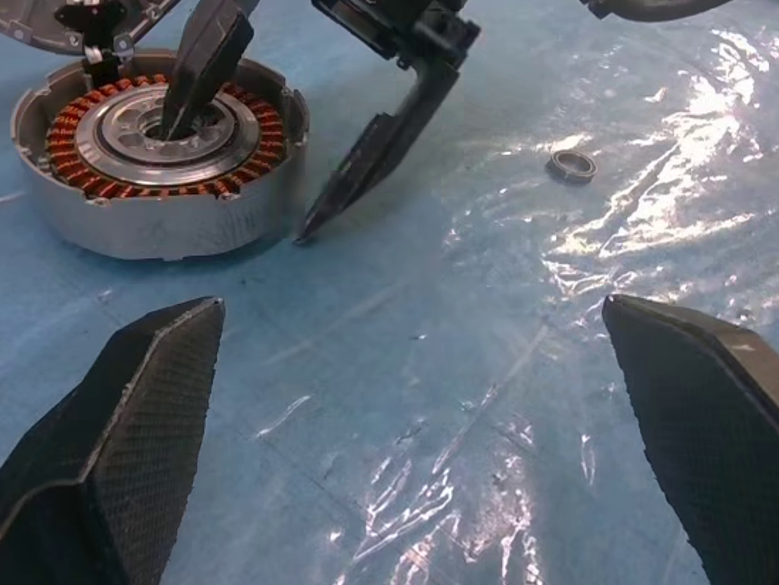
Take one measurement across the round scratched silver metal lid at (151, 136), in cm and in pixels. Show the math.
True size ≈ 5.9 cm
Edge pixels: (75, 136), (258, 136)
Size in the image = 258 - 75 = 183 px
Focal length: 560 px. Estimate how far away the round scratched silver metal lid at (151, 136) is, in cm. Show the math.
Distance = focal length × true size / size in the image = 560 × 5.9 / 183 = 18.1 cm
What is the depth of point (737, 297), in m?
0.198
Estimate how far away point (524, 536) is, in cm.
13.2
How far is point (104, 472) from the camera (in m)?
0.061
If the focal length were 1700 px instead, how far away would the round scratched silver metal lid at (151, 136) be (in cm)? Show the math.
Distance = focal length × true size / size in the image = 1700 × 5.9 / 183 = 54.8 cm
